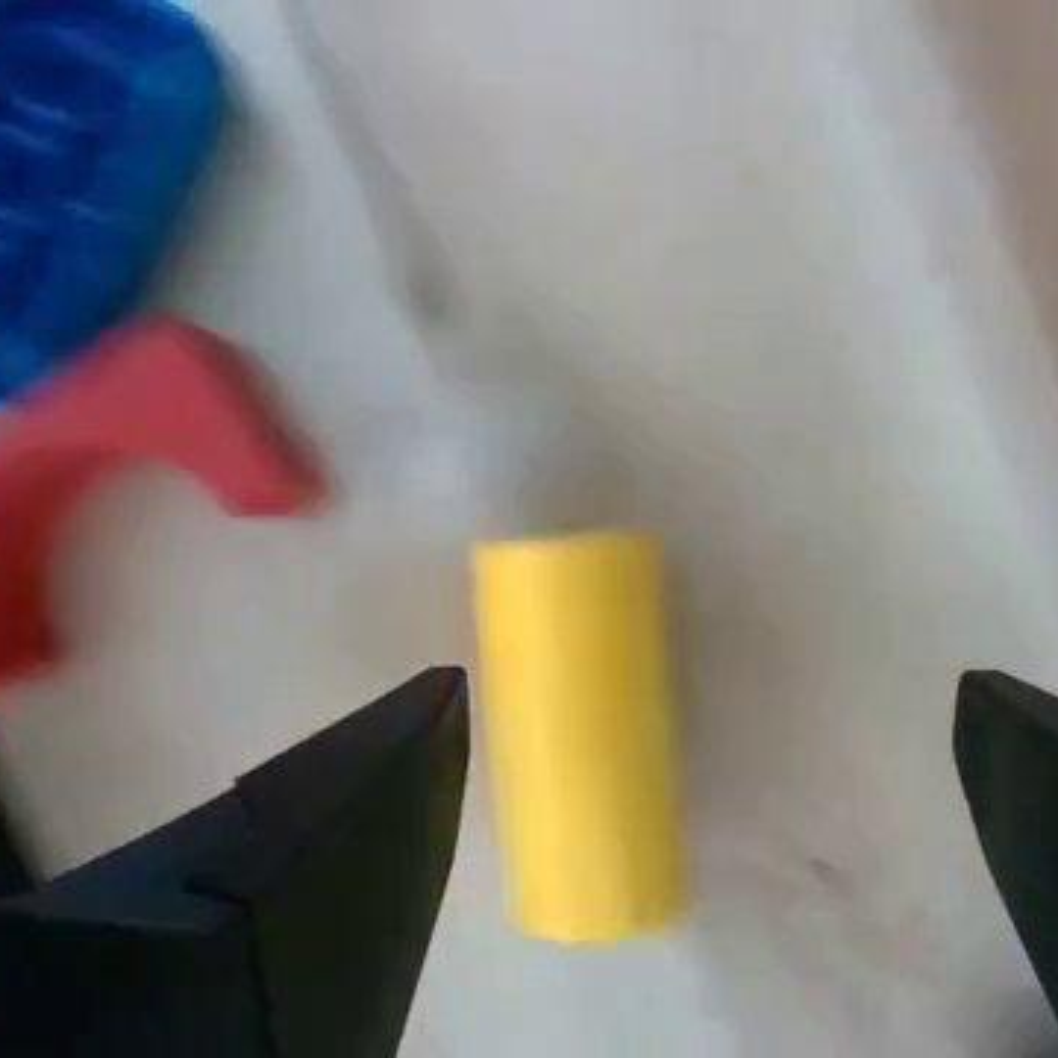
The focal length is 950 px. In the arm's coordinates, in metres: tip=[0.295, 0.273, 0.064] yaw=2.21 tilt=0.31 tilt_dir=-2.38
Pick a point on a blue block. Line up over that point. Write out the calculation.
Blue block: pixel (24, 189)
Spot straight below the gripper: (698, 630)
Gap right in the picture ≈ -0.102 m
Gap up in the picture ≈ 0.071 m
Picture right, in the arm's axes = (cos(yaw), sin(yaw)) = (cos(2.21), sin(2.21)) = (-0.597, 0.803)
Picture up, in the arm's axes = (-sin(yaw), cos(yaw)) = (-0.803, -0.597)
Move = gap right * picture right + gap up * picture up = -0.102 * (-0.597, 0.803) + 0.071 * (-0.803, -0.597) = (0.004, -0.124) m
Target = tip + move = (0.295, 0.273) + (0.004, -0.124) = (0.299, 0.149) m
Distance to move = sqrt(0.004^2 + (-0.124)^2) = 0.124 m
Already lined up (within 0.02 m)? 0.124 >= 0.02, so no
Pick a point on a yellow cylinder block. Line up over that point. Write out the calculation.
Yellow cylinder block: pixel (568, 589)
Spot straight below the gripper: (698, 630)
Gap right in the picture ≈ -0.019 m
Gap up in the picture ≈ 0.011 m
Picture right, in the arm's axes = (cos(yaw), sin(yaw)) = (cos(2.21), sin(2.21)) = (-0.597, 0.803)
Picture up, in the arm's axes = (-sin(yaw), cos(yaw)) = (-0.803, -0.597)
Move = gap right * picture right + gap up * picture up = -0.019 * (-0.597, 0.803) + 0.011 * (-0.803, -0.597) = (0.003, -0.022) m
Target = tip + move = (0.295, 0.273) + (0.003, -0.022) = (0.298, 0.251) m
Distance to move = sqrt(0.003^2 + (-0.022)^2) = 0.022 m
Already lined up (within 0.02 m)? 0.022 >= 0.02, so no
